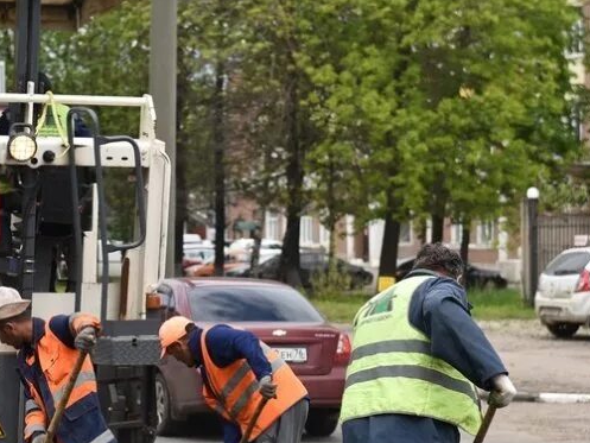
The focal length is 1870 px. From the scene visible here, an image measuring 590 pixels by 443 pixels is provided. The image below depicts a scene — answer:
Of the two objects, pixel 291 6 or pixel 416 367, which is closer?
pixel 416 367

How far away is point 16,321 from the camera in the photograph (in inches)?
335

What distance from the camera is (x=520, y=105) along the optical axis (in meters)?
41.0

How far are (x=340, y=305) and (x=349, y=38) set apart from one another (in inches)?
249

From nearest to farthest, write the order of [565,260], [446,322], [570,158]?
[446,322]
[565,260]
[570,158]

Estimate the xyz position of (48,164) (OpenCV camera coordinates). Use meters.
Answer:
(-1.34, -0.31, 10.13)

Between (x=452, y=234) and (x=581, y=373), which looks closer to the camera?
(x=581, y=373)

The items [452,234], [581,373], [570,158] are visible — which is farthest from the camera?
[452,234]

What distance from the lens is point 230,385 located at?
953 cm

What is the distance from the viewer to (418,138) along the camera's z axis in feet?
132

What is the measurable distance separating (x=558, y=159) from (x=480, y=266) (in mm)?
15049

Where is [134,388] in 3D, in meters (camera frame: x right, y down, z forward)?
(-0.91, 0.95, 10.60)

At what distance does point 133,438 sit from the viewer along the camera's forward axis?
10554mm

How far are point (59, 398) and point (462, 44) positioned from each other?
34.4 metres

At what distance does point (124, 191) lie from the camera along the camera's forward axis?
1069cm

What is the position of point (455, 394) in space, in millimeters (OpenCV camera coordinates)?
(579, 627, 6780)

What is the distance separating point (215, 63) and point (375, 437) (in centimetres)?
3424

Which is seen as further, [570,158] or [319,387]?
[570,158]

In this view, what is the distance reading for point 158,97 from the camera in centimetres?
1943

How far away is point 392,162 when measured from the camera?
4107cm

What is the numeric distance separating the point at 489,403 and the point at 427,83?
3499 centimetres

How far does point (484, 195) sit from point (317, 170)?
383 cm

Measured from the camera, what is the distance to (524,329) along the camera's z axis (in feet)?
108
